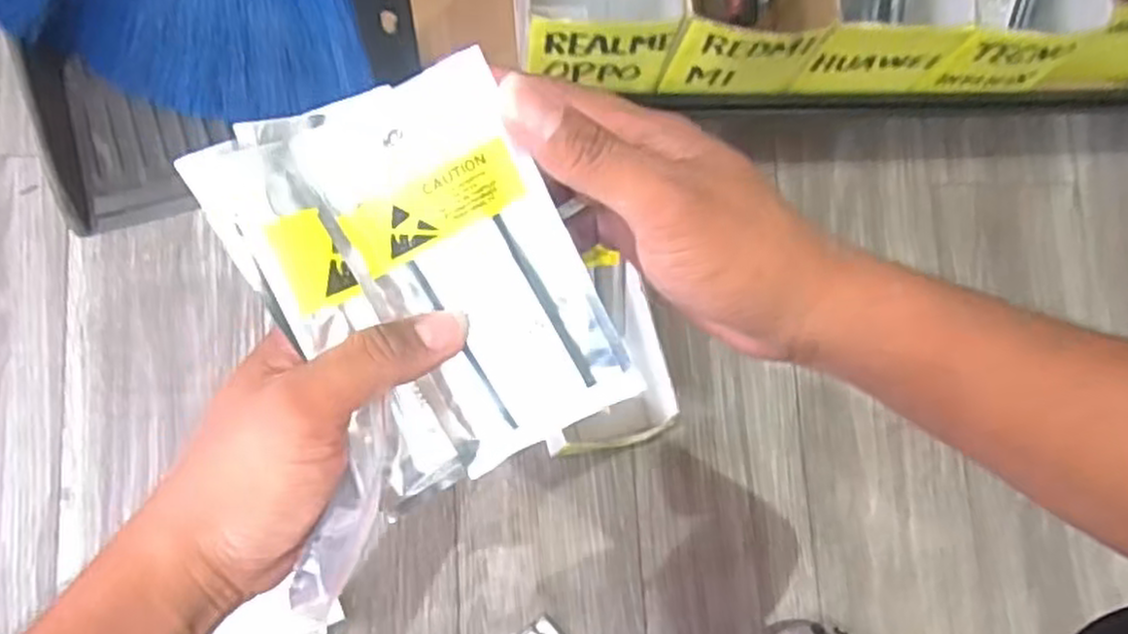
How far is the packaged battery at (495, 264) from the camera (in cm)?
27.8
